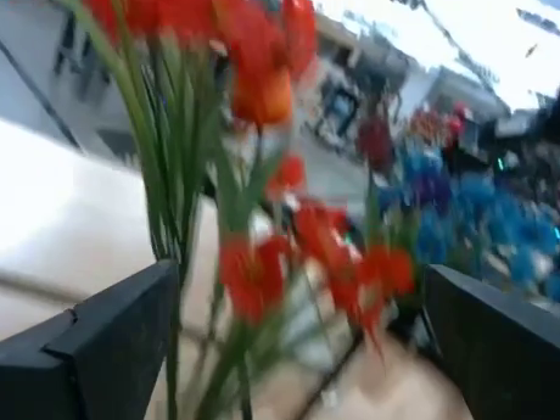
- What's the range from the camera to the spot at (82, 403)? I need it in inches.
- Close to 2.4 in.
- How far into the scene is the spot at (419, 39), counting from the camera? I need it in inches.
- Estimated at 213.4 in.
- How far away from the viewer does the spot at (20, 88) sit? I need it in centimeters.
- I'd estimate 283.5 cm.
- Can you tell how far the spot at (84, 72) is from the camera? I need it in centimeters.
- I'd estimate 333.1 cm.
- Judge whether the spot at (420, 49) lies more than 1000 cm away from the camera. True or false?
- false
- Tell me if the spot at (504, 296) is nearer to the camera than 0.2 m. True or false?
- true
